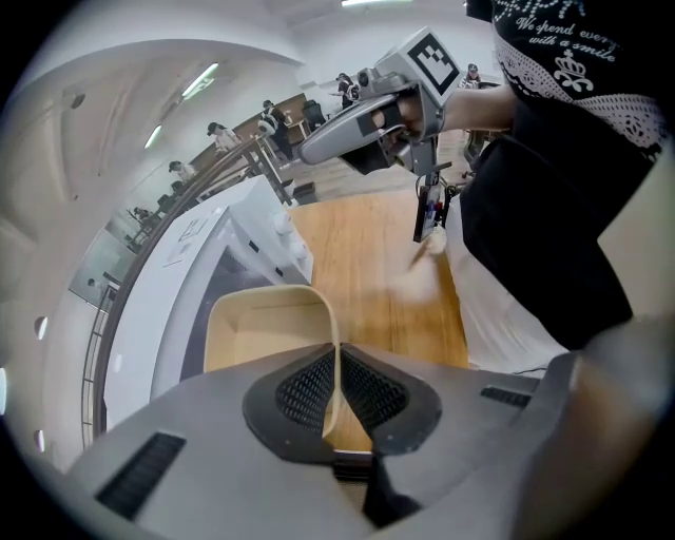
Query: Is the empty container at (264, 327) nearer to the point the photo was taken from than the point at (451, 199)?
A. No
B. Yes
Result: B. Yes
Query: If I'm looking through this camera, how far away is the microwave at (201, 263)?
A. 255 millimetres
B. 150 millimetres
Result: B. 150 millimetres
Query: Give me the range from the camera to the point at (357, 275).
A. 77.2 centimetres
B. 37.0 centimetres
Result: B. 37.0 centimetres
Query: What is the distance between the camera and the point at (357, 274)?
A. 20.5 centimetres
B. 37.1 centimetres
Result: B. 37.1 centimetres
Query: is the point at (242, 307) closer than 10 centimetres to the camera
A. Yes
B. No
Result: B. No
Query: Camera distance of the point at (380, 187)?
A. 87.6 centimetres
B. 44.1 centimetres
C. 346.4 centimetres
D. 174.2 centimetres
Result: D. 174.2 centimetres
